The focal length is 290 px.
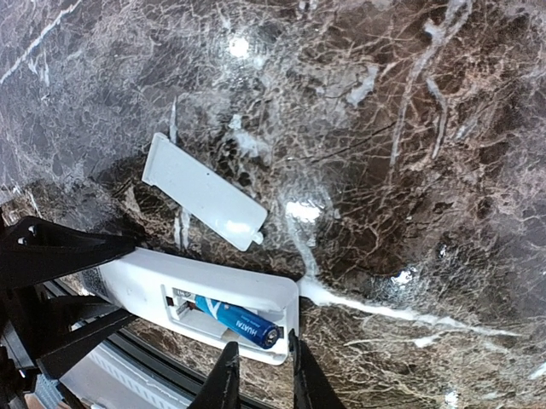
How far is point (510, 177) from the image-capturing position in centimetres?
7.4

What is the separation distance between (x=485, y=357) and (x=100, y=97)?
234 mm

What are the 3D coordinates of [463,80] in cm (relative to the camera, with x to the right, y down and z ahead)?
(6.3, -3.9, 7.2)

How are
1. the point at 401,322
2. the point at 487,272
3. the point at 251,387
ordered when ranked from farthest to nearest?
the point at 251,387, the point at 401,322, the point at 487,272

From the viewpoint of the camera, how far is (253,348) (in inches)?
4.59

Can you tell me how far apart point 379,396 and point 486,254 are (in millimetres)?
99

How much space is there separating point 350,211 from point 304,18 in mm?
70

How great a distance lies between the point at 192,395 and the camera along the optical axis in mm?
209

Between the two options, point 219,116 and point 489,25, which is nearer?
point 489,25

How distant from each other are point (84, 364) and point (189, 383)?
0.819ft

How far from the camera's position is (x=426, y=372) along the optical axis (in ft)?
0.368

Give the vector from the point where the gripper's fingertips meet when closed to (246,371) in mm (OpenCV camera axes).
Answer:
(-12, 51, 68)

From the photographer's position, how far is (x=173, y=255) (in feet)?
0.486

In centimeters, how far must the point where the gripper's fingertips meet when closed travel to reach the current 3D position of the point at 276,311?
1.8

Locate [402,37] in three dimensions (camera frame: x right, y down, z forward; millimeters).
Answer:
(43, -53, 75)

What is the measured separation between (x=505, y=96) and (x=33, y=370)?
0.846 feet

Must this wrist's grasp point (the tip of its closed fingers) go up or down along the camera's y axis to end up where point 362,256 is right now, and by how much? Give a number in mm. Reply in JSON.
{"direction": "up", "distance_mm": 32}

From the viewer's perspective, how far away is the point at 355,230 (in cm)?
10.4

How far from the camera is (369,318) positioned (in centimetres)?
11.4

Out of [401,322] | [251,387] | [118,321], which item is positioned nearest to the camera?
[401,322]

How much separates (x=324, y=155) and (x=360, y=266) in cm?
4.5

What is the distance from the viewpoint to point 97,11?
11.5cm

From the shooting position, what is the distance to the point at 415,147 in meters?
0.086

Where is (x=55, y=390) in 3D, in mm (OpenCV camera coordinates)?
(-549, 487, 522)

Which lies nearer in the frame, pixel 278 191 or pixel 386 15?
pixel 386 15

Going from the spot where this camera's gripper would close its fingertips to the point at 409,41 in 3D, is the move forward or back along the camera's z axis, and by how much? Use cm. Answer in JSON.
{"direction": "back", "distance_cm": 1.9}
